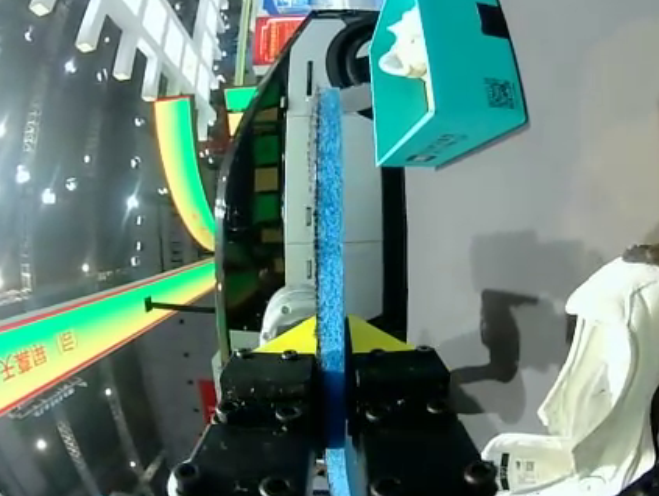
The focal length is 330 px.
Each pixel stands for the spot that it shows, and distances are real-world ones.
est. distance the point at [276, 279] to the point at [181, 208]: 14ft
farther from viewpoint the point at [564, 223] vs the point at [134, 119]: The point at [134, 119]
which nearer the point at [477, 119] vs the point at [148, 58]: The point at [477, 119]
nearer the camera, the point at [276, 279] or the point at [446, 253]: The point at [446, 253]
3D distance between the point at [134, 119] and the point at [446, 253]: 22ft
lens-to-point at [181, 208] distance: 20ft
